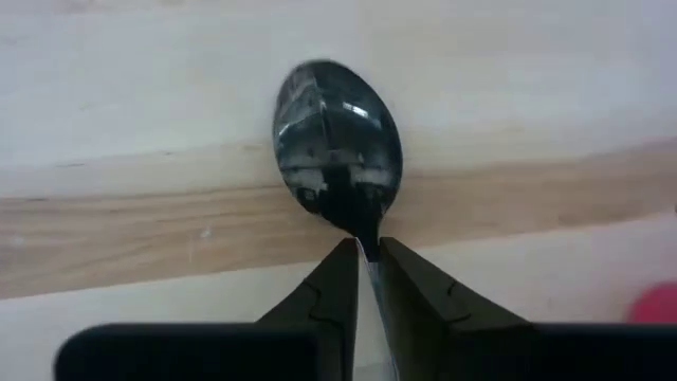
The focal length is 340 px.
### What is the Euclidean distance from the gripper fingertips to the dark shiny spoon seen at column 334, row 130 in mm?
~40 mm

